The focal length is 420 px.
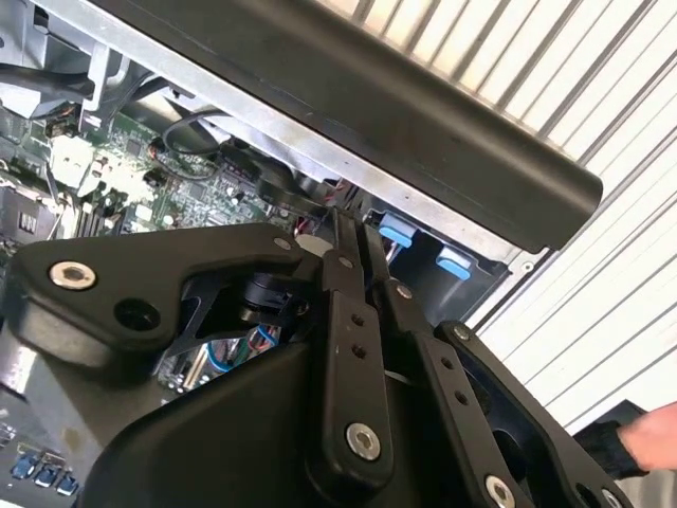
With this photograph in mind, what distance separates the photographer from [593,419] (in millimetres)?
450

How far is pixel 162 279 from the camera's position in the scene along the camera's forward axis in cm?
7.8

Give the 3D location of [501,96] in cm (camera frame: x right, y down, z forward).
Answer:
(12.0, -11.3, 30.3)

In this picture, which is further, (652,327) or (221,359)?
(652,327)

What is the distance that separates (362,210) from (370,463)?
15.4 cm

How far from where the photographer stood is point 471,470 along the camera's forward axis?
0.218 ft

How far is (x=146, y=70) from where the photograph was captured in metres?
0.21

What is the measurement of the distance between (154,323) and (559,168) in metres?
0.16

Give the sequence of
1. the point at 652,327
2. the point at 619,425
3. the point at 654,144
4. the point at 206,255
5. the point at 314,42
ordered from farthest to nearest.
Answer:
the point at 619,425, the point at 652,327, the point at 654,144, the point at 314,42, the point at 206,255

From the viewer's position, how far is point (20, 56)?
0.23 m

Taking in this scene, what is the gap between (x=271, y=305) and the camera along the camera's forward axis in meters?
0.11

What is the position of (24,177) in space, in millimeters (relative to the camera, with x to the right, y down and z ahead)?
(-268, -64, 356)

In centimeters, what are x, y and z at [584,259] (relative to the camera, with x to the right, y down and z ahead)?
(21.2, 0.6, 35.7)

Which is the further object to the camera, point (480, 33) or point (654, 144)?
point (654, 144)

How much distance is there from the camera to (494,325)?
405 mm

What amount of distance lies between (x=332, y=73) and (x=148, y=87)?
11.4 centimetres

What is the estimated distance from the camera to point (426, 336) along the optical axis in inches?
4.06

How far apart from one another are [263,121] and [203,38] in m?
0.04

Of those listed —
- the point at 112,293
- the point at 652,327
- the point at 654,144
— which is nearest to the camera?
the point at 112,293

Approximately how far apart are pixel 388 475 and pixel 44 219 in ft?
1.38

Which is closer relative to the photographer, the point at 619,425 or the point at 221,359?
the point at 221,359

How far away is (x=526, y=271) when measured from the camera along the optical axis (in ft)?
0.59

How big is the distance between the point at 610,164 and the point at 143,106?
0.36 m
